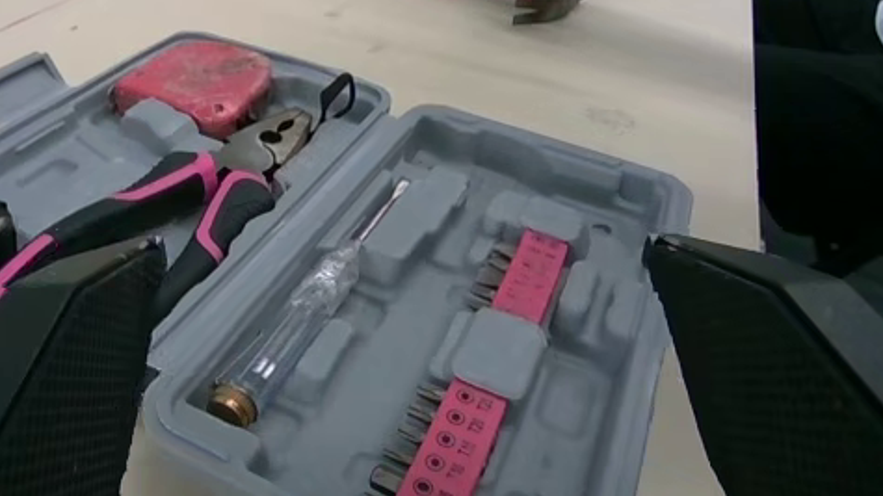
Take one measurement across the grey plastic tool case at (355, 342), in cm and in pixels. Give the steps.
Real size ~ 13.5 cm
Endpoints: (193, 293), (646, 431)
Size in the image = sqrt((646 - 193)**2 + (431 - 293)**2) = 474 px
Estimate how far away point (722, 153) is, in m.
0.348
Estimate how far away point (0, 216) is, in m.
0.241
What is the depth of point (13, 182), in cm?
26.8
